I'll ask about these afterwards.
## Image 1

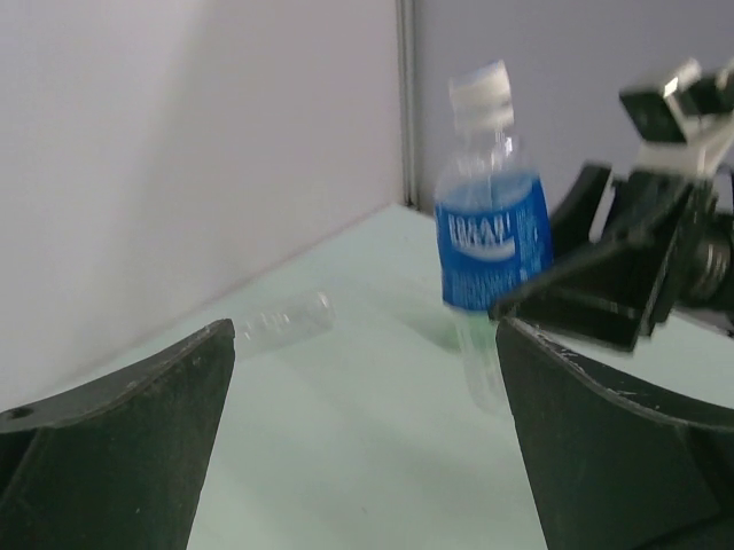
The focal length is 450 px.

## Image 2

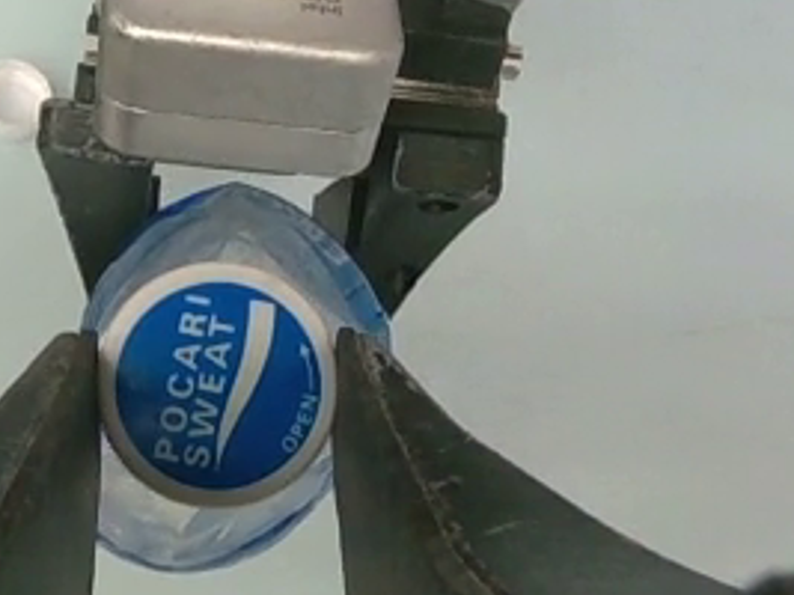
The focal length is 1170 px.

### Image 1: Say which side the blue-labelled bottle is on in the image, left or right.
Right.

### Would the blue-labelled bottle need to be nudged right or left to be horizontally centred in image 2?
Right.

